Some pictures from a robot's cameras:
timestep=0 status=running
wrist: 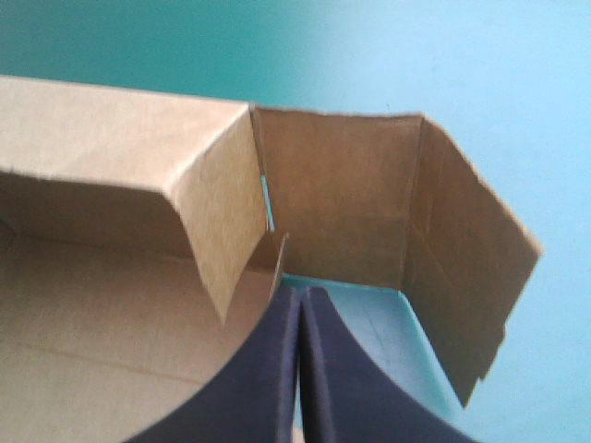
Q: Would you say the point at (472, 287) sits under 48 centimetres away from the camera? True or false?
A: True
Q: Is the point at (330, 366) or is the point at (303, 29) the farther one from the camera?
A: Given the point at (330, 366) and the point at (303, 29), the farther one from the lens is the point at (303, 29).
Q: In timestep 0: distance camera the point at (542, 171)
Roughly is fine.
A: The picture puts the point at (542, 171) at a depth of 44 centimetres.
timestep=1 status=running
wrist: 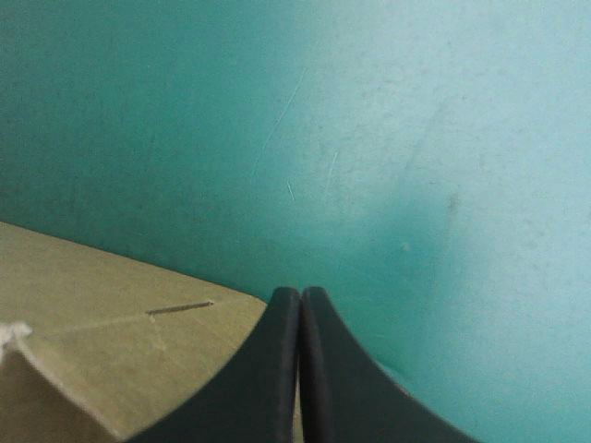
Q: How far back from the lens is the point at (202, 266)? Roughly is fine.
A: From the viewpoint of this photo, the point at (202, 266) is 30 centimetres away.
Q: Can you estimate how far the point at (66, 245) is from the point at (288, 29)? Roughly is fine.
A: Between the point at (288, 29) and the point at (66, 245), the distance is 20 centimetres.
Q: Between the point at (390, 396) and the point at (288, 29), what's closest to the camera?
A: In the comparison between the point at (390, 396) and the point at (288, 29), the closer to the camera is the point at (390, 396).
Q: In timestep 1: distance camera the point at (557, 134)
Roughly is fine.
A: The point at (557, 134) appears at a camera distance of 24 centimetres.
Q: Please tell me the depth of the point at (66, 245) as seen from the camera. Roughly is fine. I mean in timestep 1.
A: The point at (66, 245) is at a depth of 30 centimetres.
